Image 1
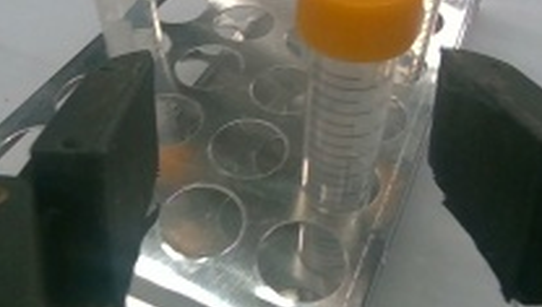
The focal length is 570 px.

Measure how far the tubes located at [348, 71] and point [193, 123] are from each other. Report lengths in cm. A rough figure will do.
6

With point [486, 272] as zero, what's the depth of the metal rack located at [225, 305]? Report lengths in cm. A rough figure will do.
-9

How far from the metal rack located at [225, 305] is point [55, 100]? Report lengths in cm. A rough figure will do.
8

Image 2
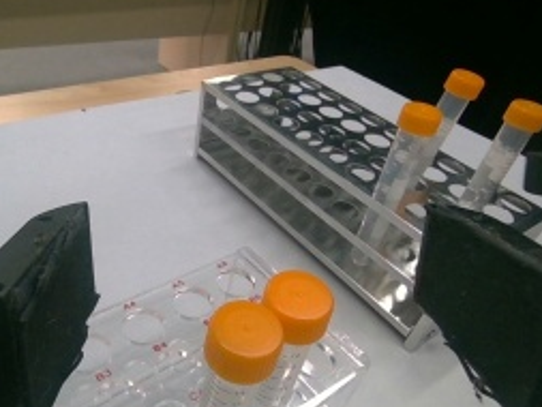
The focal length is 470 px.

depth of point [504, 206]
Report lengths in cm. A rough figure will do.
31

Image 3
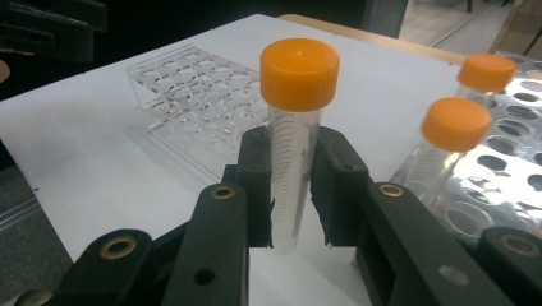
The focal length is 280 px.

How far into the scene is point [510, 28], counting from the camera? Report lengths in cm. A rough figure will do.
123

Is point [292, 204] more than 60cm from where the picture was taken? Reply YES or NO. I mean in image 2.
NO.

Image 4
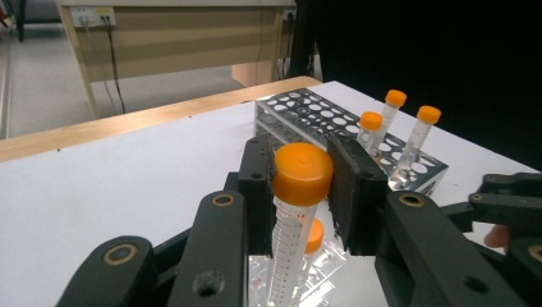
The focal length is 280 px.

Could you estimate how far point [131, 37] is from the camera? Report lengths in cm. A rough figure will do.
141

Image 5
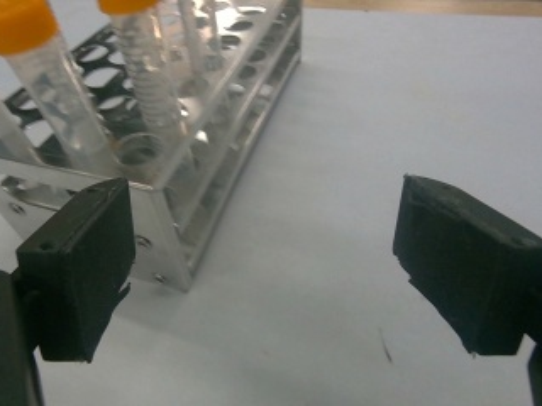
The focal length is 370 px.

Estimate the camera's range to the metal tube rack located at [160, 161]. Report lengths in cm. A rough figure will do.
13

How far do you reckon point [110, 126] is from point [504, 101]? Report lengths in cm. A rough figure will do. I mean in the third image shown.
37

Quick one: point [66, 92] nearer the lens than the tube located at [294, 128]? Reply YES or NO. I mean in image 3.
NO.

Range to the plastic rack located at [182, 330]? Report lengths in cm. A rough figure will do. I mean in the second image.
18

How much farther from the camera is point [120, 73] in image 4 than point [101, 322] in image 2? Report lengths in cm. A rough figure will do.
130

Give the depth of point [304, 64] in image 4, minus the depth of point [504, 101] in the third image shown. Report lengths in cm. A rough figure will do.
143

